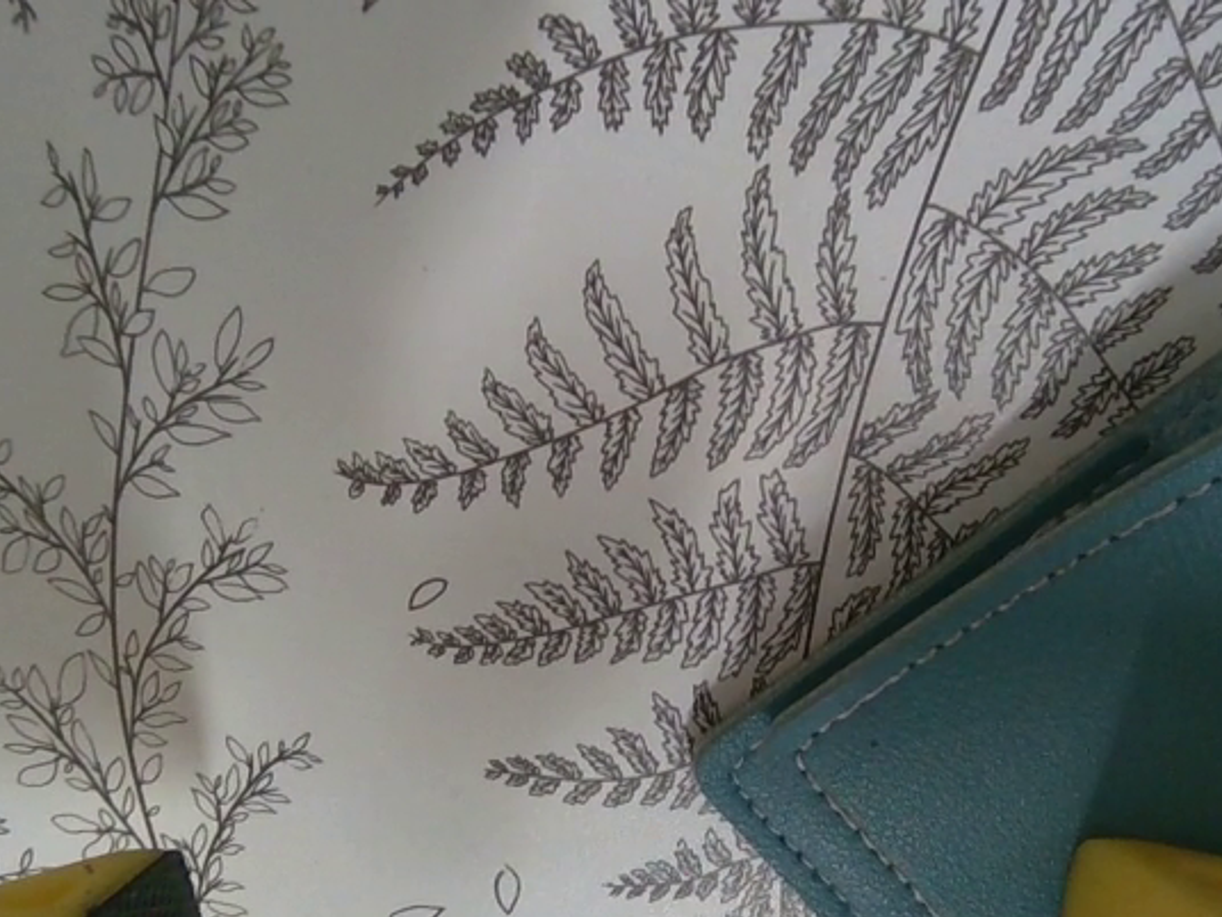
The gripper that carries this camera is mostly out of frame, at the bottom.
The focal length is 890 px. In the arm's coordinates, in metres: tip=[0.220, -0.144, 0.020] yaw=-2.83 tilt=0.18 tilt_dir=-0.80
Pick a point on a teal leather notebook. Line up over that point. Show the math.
Teal leather notebook: pixel (1115, 667)
Going straight down, the gripper lands at: (634, 832)
Offset right in the image ≈ 0.047 m
Offset up in the image ≈ 0.025 m
Image right, in the arm's axes = (cos(yaw), sin(yaw)) = (cos(-2.83), sin(-2.83)) = (-0.952, -0.307)
Image up, in the arm's axes = (-sin(yaw), cos(yaw)) = (0.307, -0.952)
Move = offset right · image right + offset up · image up = 0.047 · (-0.952, -0.307) + 0.025 · (0.307, -0.952) = (-0.037, -0.038) m
New position = tip + move = (0.220, -0.144) + (-0.037, -0.038) = (0.183, -0.182) m
Distance to move = √((-0.037)² + (-0.038)²) = 0.053 m
Lined up to begin with (within 0.02 m)? 0.053 ≥ 0.02, so no
